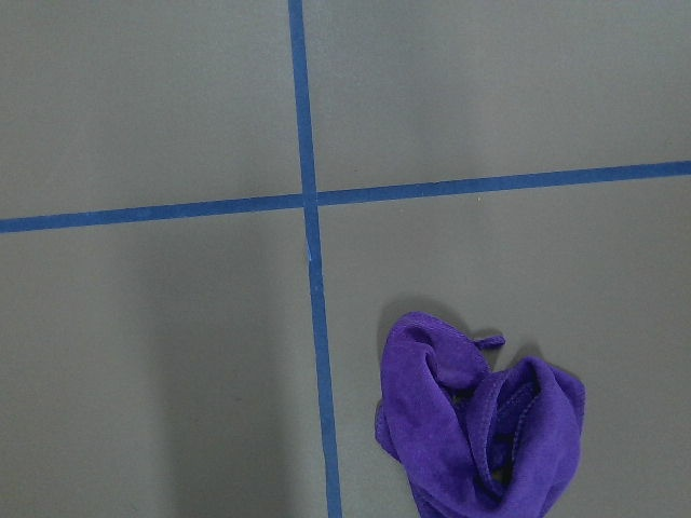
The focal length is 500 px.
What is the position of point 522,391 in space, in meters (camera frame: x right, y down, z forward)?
(0.122, 0.093, 0.346)

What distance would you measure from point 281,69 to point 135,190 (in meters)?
0.14

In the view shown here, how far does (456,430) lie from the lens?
32.3 cm

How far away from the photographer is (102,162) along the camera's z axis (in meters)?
0.36

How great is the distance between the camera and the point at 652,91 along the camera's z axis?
14.10 inches

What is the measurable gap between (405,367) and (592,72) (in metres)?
0.25

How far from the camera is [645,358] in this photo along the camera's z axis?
14.01 inches

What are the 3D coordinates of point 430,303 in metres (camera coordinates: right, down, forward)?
(0.060, 0.033, 0.359)

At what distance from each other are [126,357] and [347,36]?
0.28m

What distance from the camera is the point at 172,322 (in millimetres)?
360

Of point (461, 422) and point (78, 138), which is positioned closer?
point (461, 422)

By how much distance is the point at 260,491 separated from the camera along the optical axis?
35.8cm

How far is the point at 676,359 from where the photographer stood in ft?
1.17

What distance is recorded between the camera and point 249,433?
35.8cm

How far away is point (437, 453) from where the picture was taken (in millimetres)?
322

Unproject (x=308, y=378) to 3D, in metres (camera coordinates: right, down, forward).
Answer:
(-0.028, 0.087, 0.359)

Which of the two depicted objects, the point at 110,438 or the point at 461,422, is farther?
the point at 110,438

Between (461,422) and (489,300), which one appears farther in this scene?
(489,300)

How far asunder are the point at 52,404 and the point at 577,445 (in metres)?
0.37

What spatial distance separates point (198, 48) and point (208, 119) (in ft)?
0.17

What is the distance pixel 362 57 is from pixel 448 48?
0.206 feet
